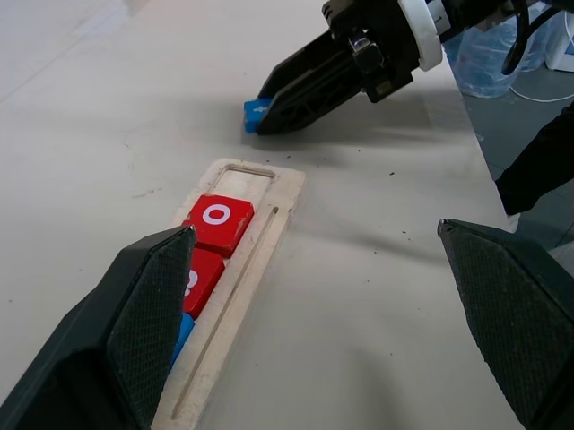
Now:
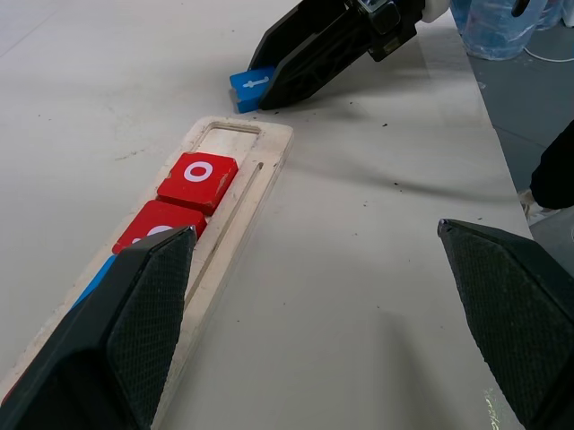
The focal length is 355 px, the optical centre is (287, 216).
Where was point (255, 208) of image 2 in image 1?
[271, 252]
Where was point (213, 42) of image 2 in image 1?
[225, 84]
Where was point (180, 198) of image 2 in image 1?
[200, 241]
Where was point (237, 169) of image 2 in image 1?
[253, 213]
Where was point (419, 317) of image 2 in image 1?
[430, 365]
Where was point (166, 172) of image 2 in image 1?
[185, 214]
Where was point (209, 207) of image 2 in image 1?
[228, 250]
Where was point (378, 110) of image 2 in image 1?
[384, 158]
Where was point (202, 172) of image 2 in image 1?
[220, 215]
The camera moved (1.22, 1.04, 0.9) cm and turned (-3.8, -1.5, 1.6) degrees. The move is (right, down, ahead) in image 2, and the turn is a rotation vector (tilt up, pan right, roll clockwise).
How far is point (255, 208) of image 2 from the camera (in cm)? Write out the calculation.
Same point in image 1: (271, 252)
Lens distortion: small
With the camera's turn undone = (271, 252) rotated by (3.8, 1.5, -1.6) degrees = (281, 229)
Parallax in x = 281 − 255 = 26 px
Pixels from centre = 281 − 287 = -6 px
Depth = (focal length × move right − pixels from centre × move ahead) ÷ parallax = (355 × 1.22 − (-6) × 0.9) ÷ 26 = (433.1 − (-5.4)) ÷ 26 = 438.5 ÷ 26 = 16.9 cm
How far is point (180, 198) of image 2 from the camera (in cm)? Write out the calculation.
Same point in image 1: (200, 241)
Lens distortion: small
With the camera's turn undone = (200, 241) rotated by (3.8, 1.5, -1.6) degrees = (210, 220)
Parallax in x = 210 − 180 = 30 px
Pixels from centre = 210 − 287 = -77 px
Depth = (focal length × move right − pixels from centre × move ahead) ÷ parallax = (355 × 1.22 − (-77) × 0.9) ÷ 30 = (433.1 − (-69.3)) ÷ 30 = 502.4 ÷ 30 = 16.7 cm
